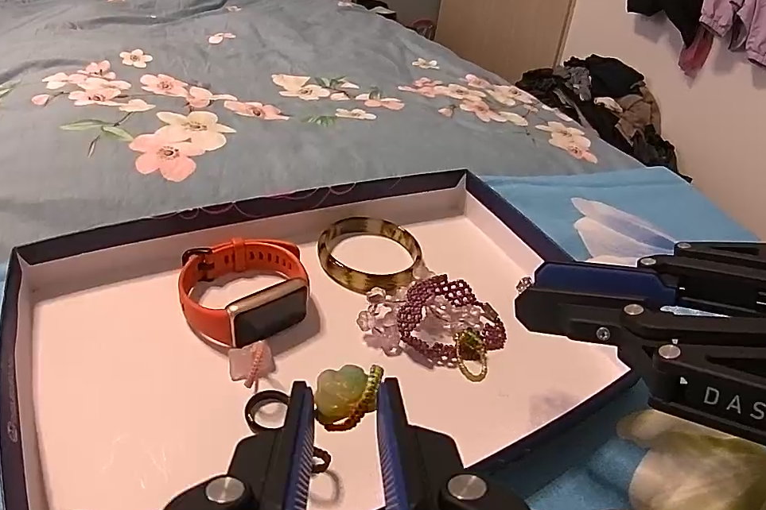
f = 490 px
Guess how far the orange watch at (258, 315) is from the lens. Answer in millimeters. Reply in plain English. The orange watch at (258, 315) sits 221 millimeters from the camera.
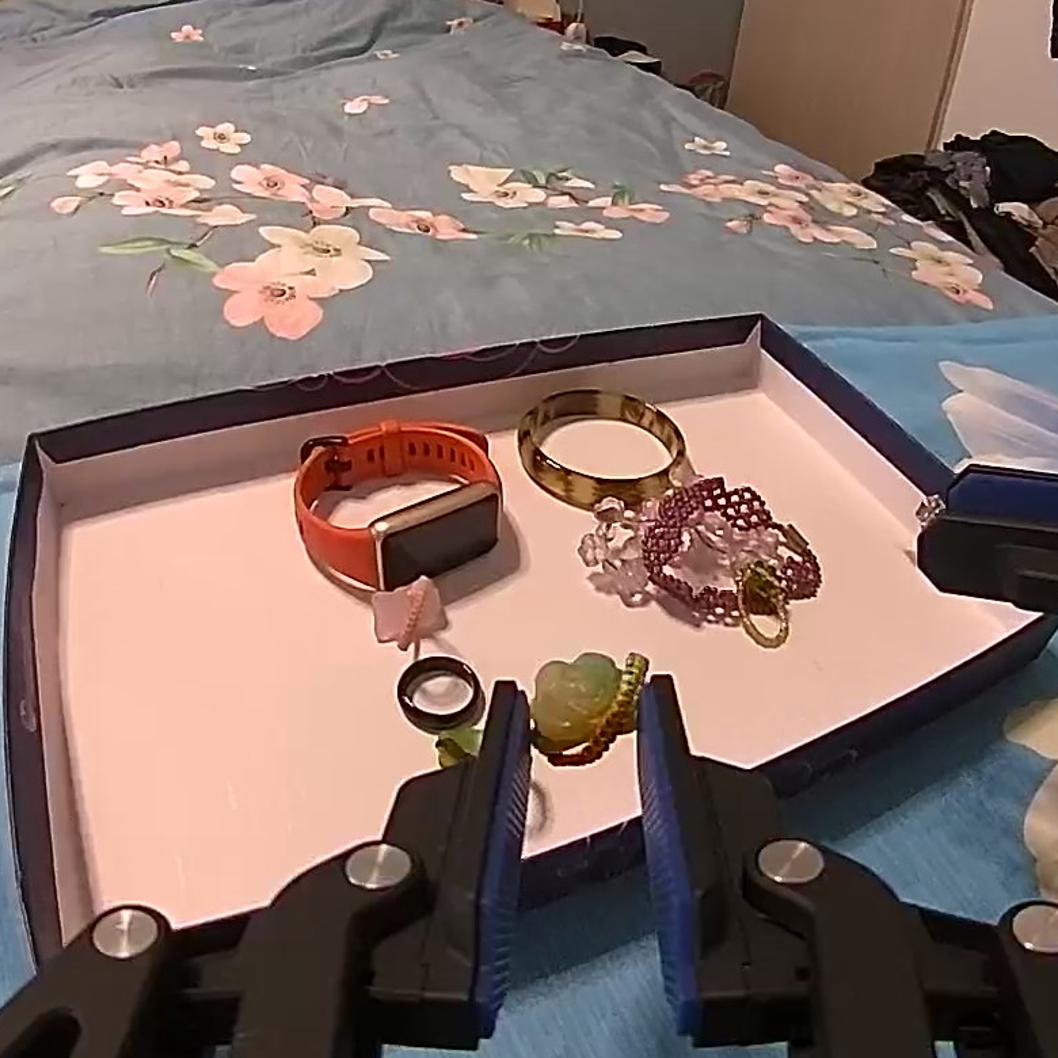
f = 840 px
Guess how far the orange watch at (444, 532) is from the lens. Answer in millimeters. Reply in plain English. The orange watch at (444, 532) sits 242 millimeters from the camera.
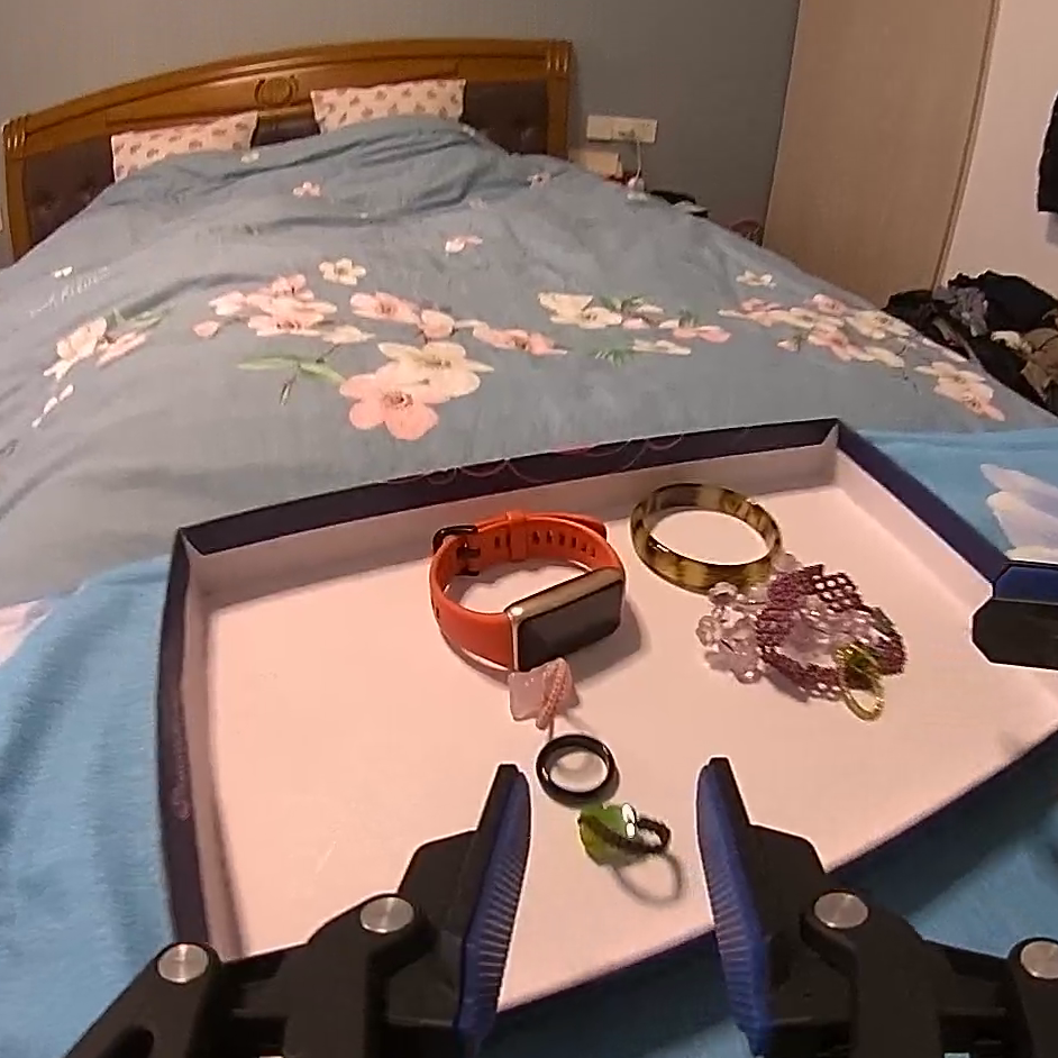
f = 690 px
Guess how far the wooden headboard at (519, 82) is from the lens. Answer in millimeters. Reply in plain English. The wooden headboard at (519, 82) sits 1637 millimeters from the camera.
